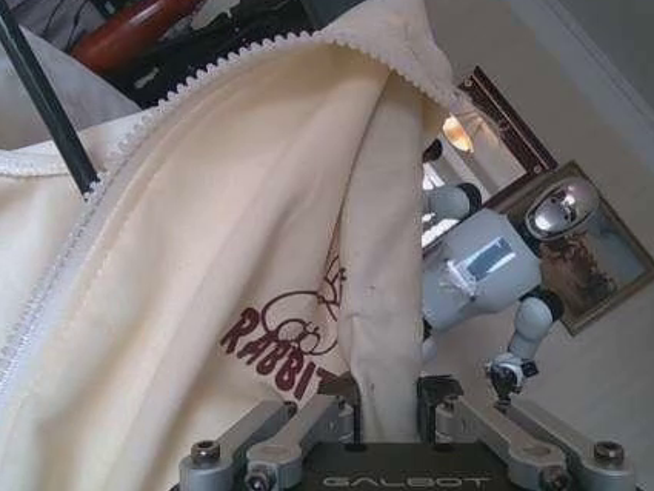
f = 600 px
What's the depth to the spot at pixel x=570, y=79? Round it. Answer in a sentence. Answer: Judging by eye, the spot at pixel x=570, y=79 is 3.5m from the camera.
What's the range from the camera to the spot at pixel x=625, y=337? Round it. Answer in a sentence. Answer: The distance between the lens and the spot at pixel x=625, y=337 is 3.3m.
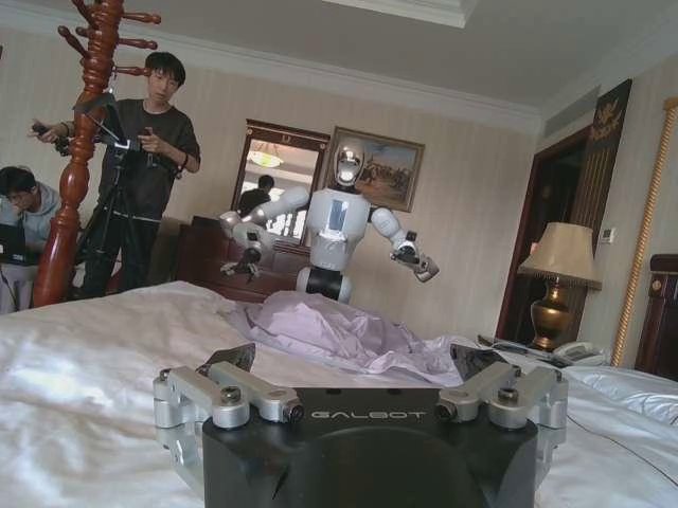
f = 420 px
What's the depth to the spot at pixel x=552, y=233? Round it. Answer in a sentence. Answer: Judging by eye, the spot at pixel x=552, y=233 is 2.3m from the camera.
What's the range from the camera to the spot at pixel x=112, y=349? Round it. Answer in a sentence. Answer: The distance between the lens and the spot at pixel x=112, y=349 is 0.8m.
